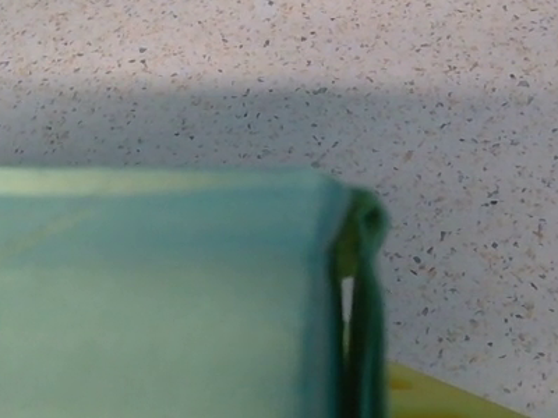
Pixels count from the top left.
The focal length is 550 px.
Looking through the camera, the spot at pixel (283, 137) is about 0.27 m away.
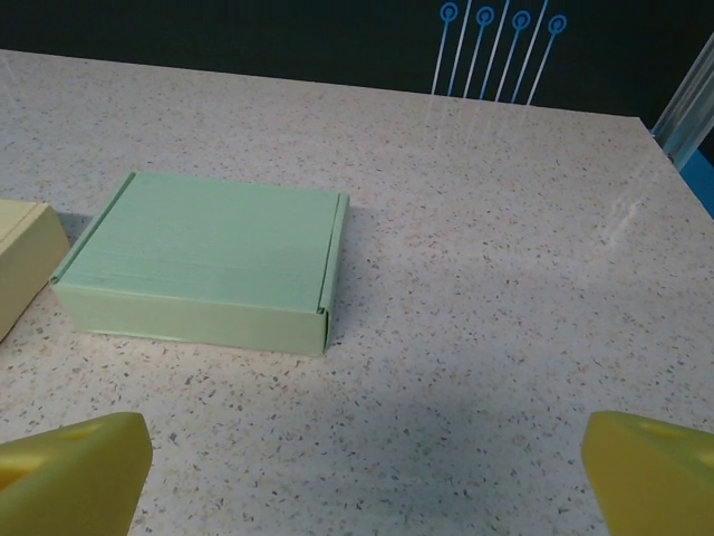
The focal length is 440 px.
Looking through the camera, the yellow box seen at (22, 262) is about 0.25 m away.
